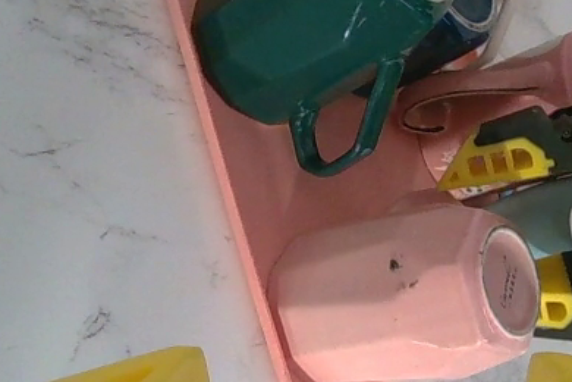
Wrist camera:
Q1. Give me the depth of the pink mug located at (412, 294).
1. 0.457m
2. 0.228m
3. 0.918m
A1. 2. 0.228m

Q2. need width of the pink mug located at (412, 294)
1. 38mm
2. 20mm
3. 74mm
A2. 3. 74mm

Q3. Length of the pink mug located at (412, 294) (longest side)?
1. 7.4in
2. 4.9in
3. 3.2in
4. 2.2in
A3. 2. 4.9in

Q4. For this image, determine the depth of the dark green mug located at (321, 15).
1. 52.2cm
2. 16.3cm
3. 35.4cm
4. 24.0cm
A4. 4. 24.0cm

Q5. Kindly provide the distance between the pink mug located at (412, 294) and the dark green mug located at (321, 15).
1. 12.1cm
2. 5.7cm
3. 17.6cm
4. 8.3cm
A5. 1. 12.1cm

